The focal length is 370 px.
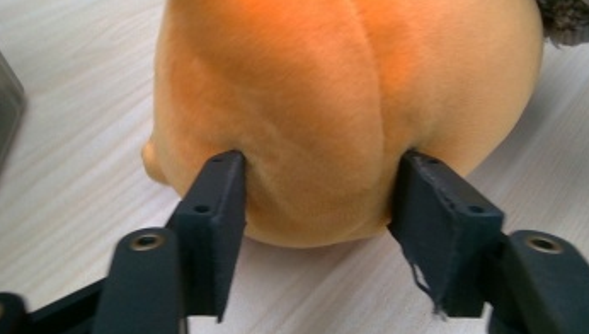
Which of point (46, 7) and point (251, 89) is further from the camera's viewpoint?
point (46, 7)

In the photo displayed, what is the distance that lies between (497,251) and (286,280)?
0.095 m

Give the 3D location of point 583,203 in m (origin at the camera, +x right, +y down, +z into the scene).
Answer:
(0.131, 0.017, 0.169)

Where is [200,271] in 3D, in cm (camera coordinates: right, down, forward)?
(-1.9, 2.1, 7.4)

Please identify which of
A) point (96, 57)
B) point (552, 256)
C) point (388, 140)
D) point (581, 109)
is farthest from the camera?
point (96, 57)

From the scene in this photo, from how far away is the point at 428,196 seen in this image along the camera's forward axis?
0.081 metres

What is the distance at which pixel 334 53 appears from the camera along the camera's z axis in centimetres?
9.4

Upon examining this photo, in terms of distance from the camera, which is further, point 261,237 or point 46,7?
point 46,7

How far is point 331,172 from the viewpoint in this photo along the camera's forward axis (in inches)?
4.07

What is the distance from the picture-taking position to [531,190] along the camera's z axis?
0.173 metres

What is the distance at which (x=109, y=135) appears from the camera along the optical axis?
0.195 m

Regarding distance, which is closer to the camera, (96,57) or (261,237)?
(261,237)

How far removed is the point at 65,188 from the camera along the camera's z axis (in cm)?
17.7

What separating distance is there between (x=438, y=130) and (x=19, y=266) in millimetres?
173

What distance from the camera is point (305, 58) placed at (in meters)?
0.093

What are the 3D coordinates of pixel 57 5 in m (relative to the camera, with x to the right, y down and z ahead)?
(-0.175, -0.119, 0.266)

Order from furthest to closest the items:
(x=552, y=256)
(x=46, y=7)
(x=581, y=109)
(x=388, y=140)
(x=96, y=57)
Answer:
(x=46, y=7), (x=96, y=57), (x=581, y=109), (x=388, y=140), (x=552, y=256)

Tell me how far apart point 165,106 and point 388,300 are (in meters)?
0.110

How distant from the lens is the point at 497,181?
0.176 m

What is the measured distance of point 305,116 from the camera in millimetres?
98

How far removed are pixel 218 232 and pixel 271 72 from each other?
4.5cm

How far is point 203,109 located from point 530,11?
0.109 m

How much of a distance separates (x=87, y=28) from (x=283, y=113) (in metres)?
0.220
